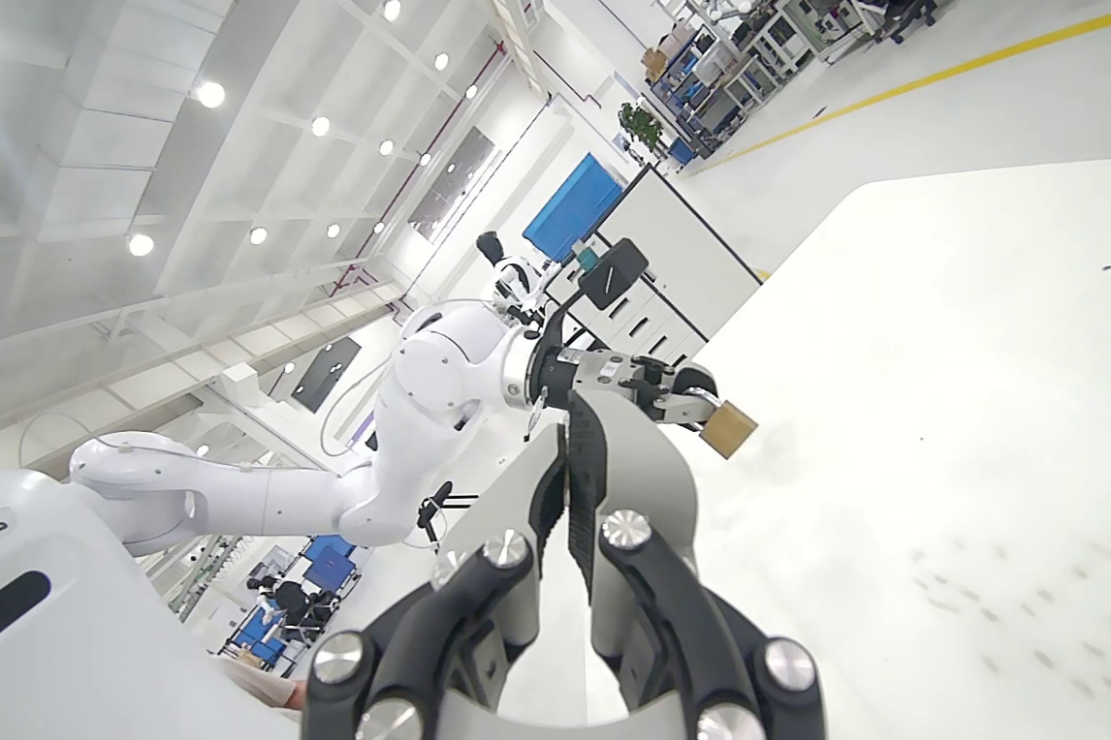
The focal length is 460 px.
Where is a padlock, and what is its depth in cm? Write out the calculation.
Pixel: (730, 430)
Edges: (711, 447), (742, 411)
Span in the image = sqrt((742 - 711)^2 + (447 - 411)^2) = 48 px
Physical span ≈ 3.8 cm
Depth = focal length * physical span / span in the image = 460 * 3.8 / 48 = 36.4 cm
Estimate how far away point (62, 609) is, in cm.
32.1
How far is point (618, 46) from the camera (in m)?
4.921
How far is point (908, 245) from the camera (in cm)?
43.0
